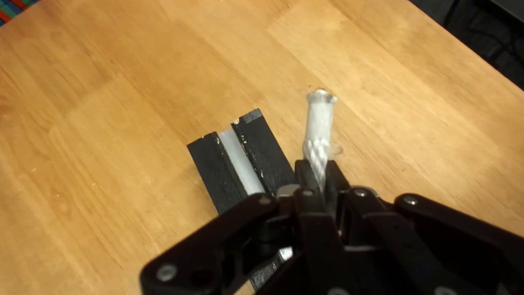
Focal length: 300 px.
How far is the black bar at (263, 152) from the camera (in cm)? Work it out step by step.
True span ≈ 2.6 cm
Edge pixels: (250, 160), (278, 144)
Span in pixels = √((278 − 250)² + (160 − 144)²) = 32 px
Depth = focal length × true span / span in pixels = 300 × 2.6 / 32 = 24.4 cm
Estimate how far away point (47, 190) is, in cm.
29.7
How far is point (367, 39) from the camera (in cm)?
33.0
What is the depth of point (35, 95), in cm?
32.4
